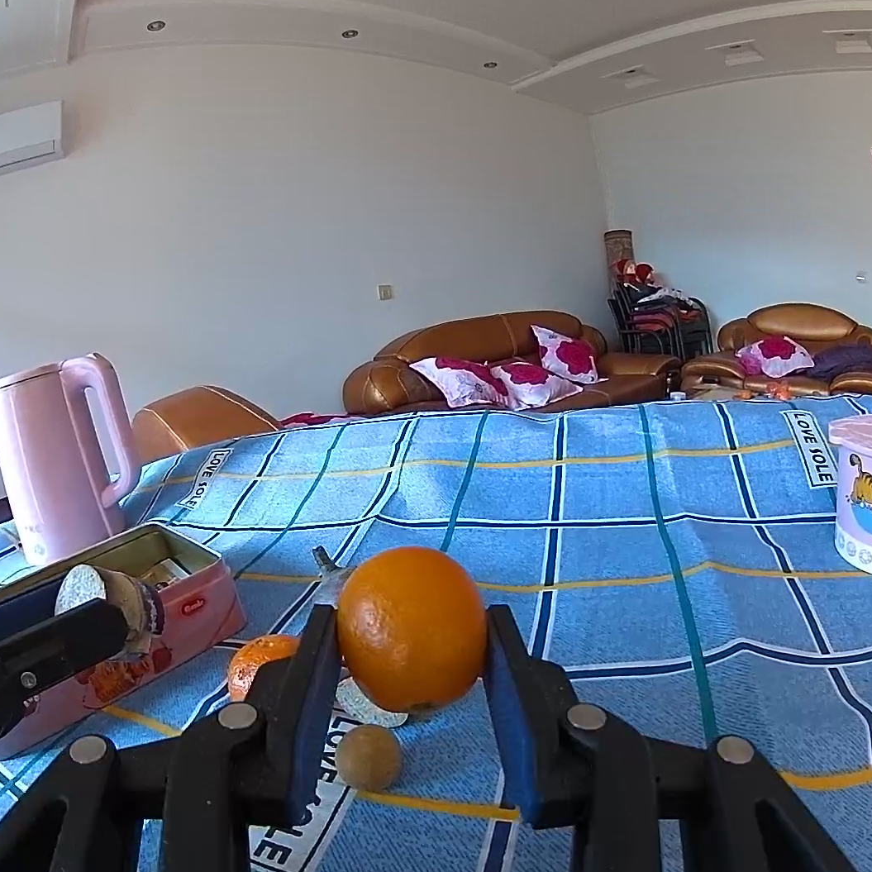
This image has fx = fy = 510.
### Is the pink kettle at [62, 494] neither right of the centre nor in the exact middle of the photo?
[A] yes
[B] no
A

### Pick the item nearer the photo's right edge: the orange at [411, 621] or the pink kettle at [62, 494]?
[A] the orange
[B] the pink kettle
A

